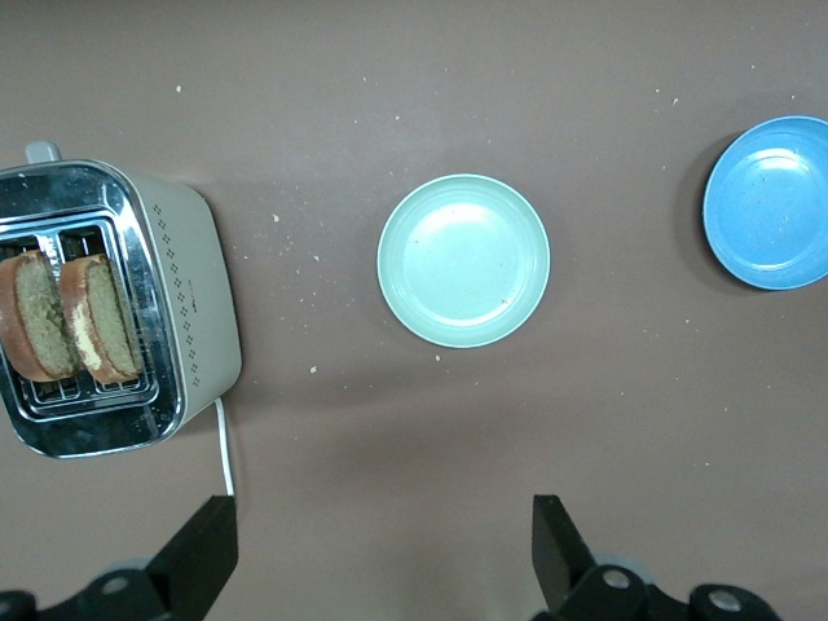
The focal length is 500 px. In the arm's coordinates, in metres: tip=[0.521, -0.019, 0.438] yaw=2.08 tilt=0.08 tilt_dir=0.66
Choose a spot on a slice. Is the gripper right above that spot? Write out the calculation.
Slice: pixel (42, 355)
Going straight down, the gripper lands at: (405, 310)
Error right in the image ≈ -0.277 m
Error up in the image ≈ 0.002 m
Image right, in the arm's axes = (cos(yaw), sin(yaw)) = (cos(2.08), sin(2.08)) = (-0.487, 0.873)
Image up, in the arm's axes = (-sin(yaw), cos(yaw)) = (-0.873, -0.487)
Move = error right × image right + error up × image up = -0.277 × (-0.487, 0.873) + 0.002 × (-0.873, -0.487) = (0.133, -0.243) m
New position = tip + move = (0.521, -0.019) + (0.133, -0.243) = (0.654, -0.262) m
Length of the move = √(0.133² + (-0.243)²) = 0.277 m
Lined up (within 0.02 m)? 0.277 ≥ 0.02, so no
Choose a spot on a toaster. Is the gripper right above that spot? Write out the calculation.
Toaster: pixel (67, 207)
Going straight down, the gripper lands at: (405, 310)
Error right in the image ≈ -0.266 m
Error up in the image ≈ 0.115 m
Image right, in the arm's axes = (cos(yaw), sin(yaw)) = (cos(2.08), sin(2.08)) = (-0.487, 0.873)
Image up, in the arm's axes = (-sin(yaw), cos(yaw)) = (-0.873, -0.487)
Move = error right × image right + error up × image up = -0.266 × (-0.487, 0.873) + 0.115 × (-0.873, -0.487) = (0.029, -0.288) m
New position = tip + move = (0.521, -0.019) + (0.029, -0.288) = (0.550, -0.307) m
Length of the move = √(0.029² + (-0.288)²) = 0.289 m
Lined up (within 0.02 m)? 0.289 ≥ 0.02, so no
